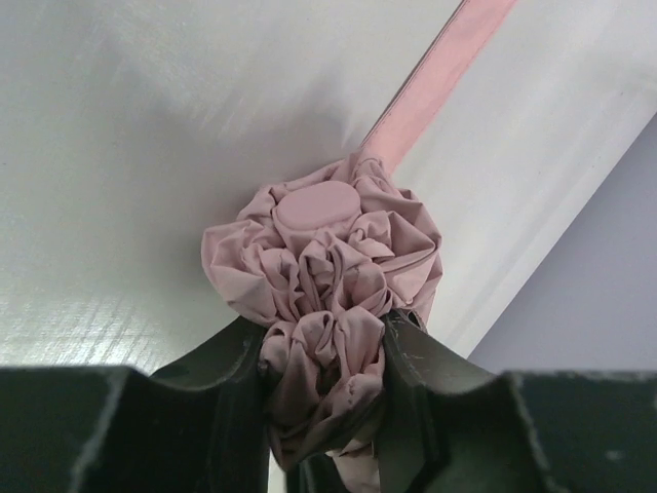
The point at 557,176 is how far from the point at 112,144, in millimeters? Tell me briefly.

approx 408 mm

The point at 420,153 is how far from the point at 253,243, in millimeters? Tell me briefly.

approx 101 mm

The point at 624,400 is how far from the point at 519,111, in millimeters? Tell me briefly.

approx 237 mm

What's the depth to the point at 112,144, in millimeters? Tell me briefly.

I'd estimate 87 mm.

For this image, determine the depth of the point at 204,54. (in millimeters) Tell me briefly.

Estimated at 90 mm.

